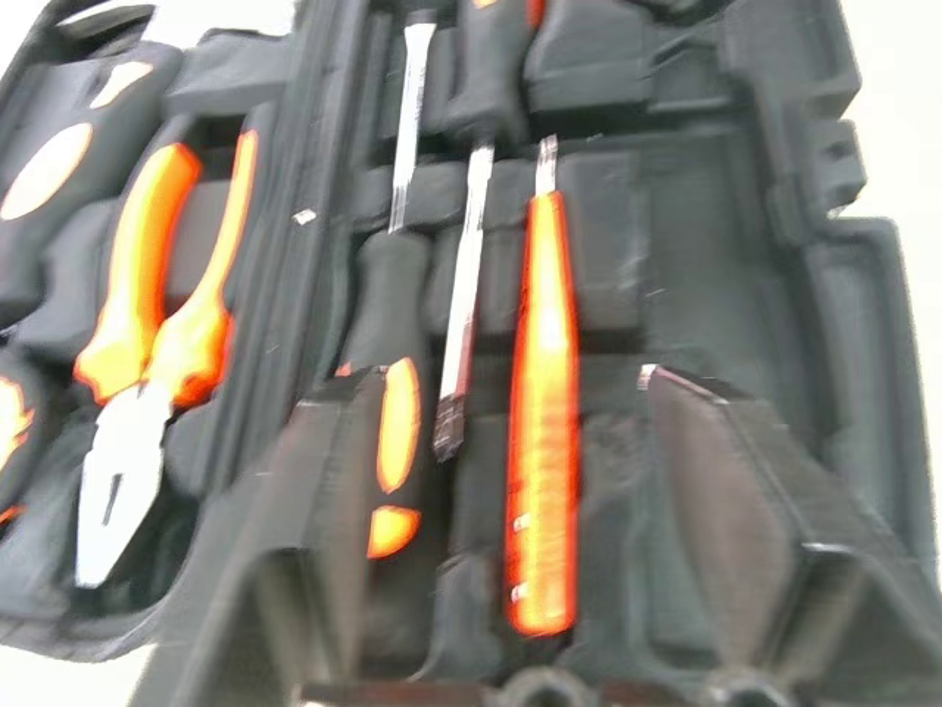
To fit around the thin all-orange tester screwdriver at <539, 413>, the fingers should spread 0.016 metres.
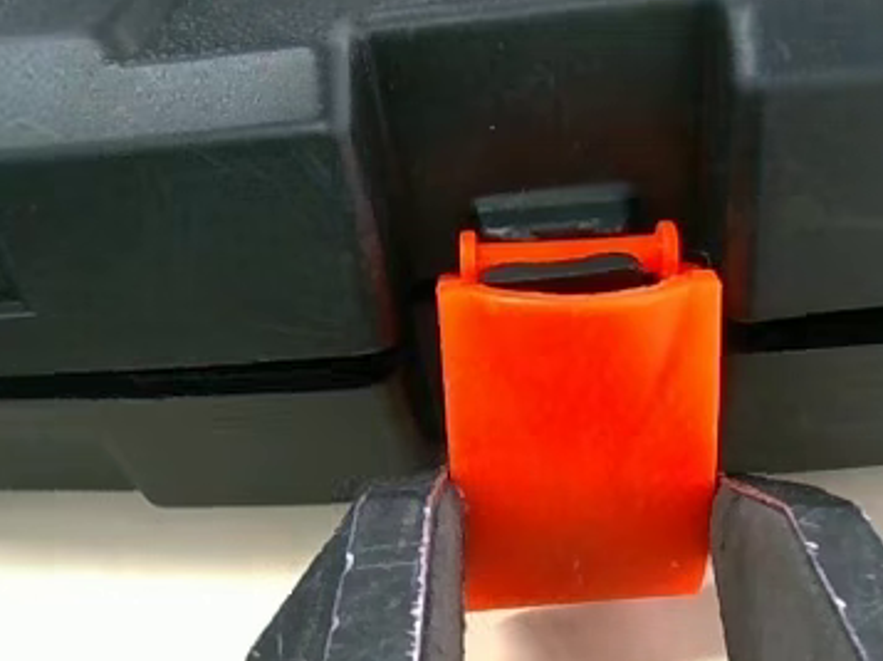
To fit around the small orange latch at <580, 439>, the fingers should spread 0.028 metres.
